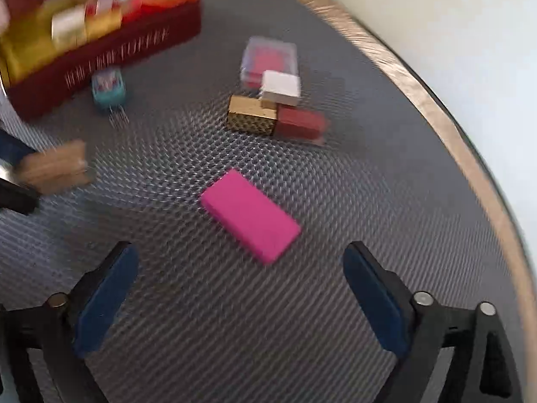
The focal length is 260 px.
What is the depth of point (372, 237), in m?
0.165
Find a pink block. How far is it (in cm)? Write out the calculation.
Position in the image: (262, 227)
Endpoints: (215, 183), (285, 248)
Size in the image = √((285 − 215)² + (248 − 183)²) = 96 px
Real size ≈ 6.2 cm
Distance from the camera = focal length × real size / size in the image = 260 × 6.2 / 96 = 16.8 cm
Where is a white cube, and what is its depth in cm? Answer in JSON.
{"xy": [281, 87], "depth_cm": 20.7}
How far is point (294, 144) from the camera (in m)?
0.206
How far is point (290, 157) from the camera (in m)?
0.198
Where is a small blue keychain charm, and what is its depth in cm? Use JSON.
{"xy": [107, 82], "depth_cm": 20.9}
